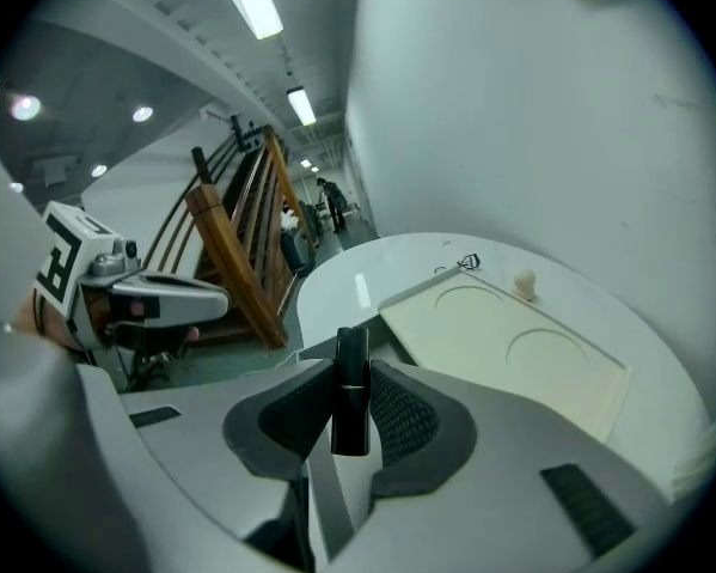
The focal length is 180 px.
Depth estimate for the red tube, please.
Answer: Red tube not found
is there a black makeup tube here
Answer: Yes
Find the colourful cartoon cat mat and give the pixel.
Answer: Not in view
